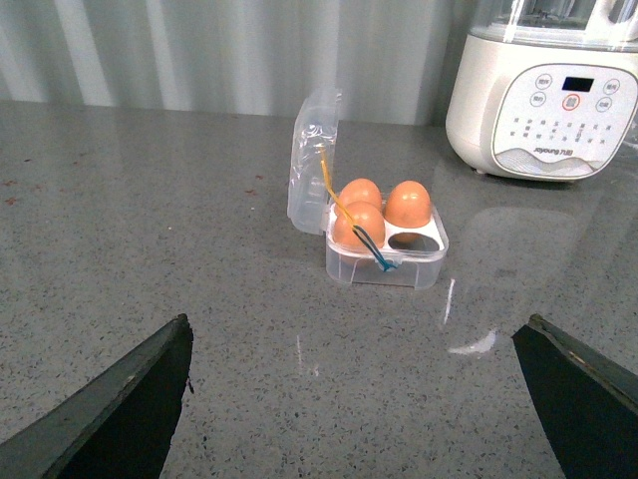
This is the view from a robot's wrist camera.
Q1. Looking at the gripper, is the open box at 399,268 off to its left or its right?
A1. right

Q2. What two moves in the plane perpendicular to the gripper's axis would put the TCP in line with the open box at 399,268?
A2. right by 5.6 centimetres, down by 10.5 centimetres

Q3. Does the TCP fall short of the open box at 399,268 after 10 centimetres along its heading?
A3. yes

